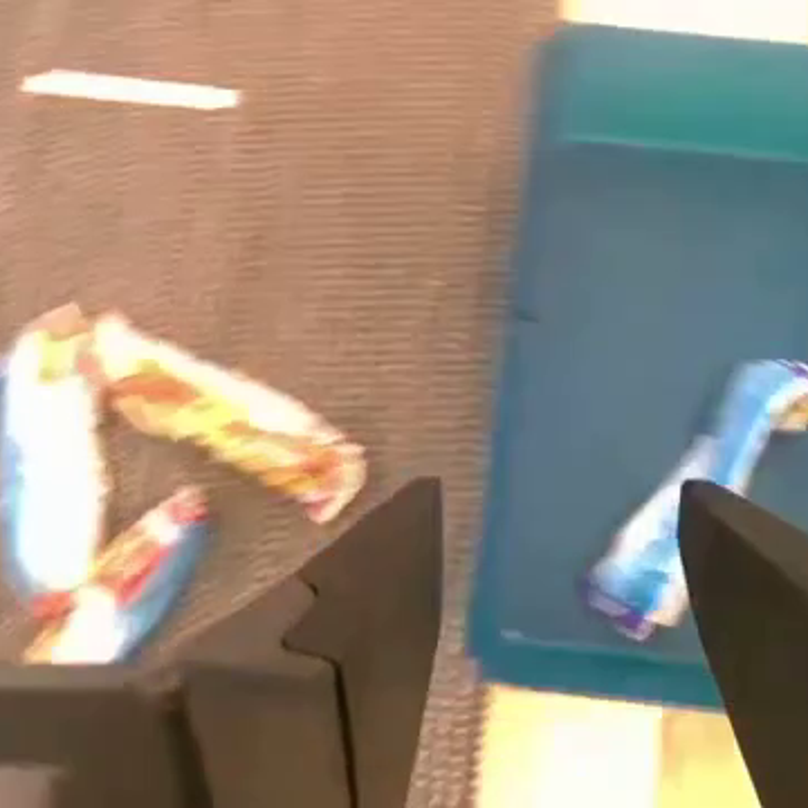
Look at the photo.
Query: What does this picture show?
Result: It shows a dark gripper above a brown textured surface with colourful wrapped items, next to a blue-green tray holding another wrapped item.
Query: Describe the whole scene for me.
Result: Two dark gripper fingers reach in from the bottom of a blurry view over a brown textured surface. On the left are three shiny, colourful packets that look like wrapped snacks, with a thin white strip above them. On the right is a blue-green tray with a blue and white wrapped item in it.
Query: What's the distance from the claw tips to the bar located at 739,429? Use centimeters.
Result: 19.8 centimeters
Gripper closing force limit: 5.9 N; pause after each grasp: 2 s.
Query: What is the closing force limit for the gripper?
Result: 5.9 N
